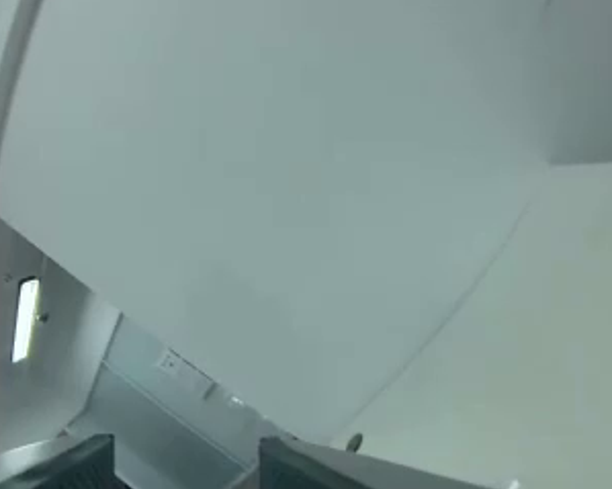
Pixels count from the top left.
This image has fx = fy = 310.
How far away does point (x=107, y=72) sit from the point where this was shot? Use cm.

That's 69 cm.

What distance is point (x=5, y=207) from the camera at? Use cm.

Roughly 79 cm from the viewpoint.

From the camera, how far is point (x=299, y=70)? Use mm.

674 mm or so.

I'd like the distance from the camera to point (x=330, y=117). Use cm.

Approximately 69 cm.

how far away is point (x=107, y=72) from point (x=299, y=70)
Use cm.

It's about 52 cm.

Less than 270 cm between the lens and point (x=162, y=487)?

no

